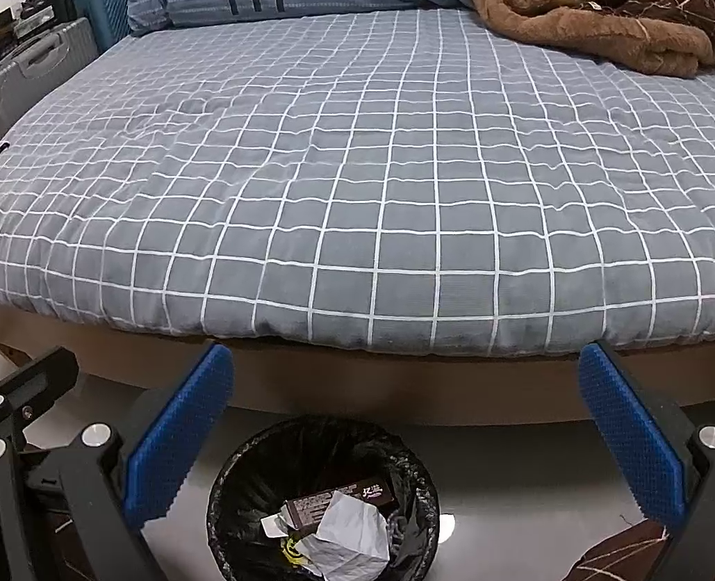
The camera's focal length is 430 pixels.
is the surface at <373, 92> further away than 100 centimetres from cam no
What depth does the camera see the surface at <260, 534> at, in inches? 21.5 inches
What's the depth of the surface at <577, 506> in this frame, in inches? 24.2 inches
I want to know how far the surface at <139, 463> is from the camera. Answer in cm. 7.3 centimetres
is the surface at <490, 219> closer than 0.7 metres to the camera yes
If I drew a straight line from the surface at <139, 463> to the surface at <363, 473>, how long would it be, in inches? 21.9 inches
